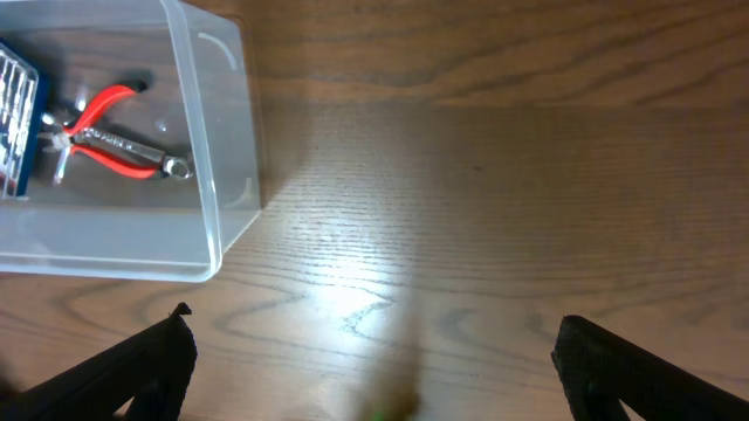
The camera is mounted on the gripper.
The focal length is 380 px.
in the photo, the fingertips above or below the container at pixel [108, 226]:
below
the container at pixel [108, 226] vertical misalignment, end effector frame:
down by 3.5 inches
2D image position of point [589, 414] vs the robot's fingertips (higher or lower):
lower
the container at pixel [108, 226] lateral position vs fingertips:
left by 9.7 inches
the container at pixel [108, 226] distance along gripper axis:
9.4 inches
